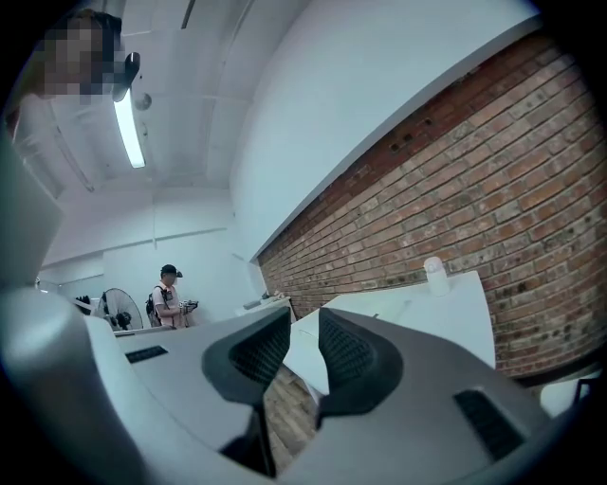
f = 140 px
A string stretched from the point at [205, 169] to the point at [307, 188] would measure 2.37 meters.
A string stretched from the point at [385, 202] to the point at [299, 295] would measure 1.18 meters.
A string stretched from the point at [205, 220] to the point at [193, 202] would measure 0.44 meters.
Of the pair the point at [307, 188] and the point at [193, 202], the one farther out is the point at [193, 202].
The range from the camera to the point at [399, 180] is 0.56 meters.
